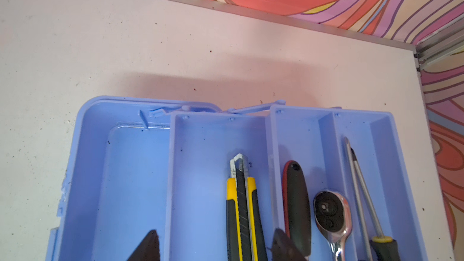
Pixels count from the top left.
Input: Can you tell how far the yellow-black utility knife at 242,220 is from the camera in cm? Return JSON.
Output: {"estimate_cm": 18.4}
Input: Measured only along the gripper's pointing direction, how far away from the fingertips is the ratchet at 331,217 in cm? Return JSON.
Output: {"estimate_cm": 4.7}
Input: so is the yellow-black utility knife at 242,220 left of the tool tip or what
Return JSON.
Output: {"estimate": false}
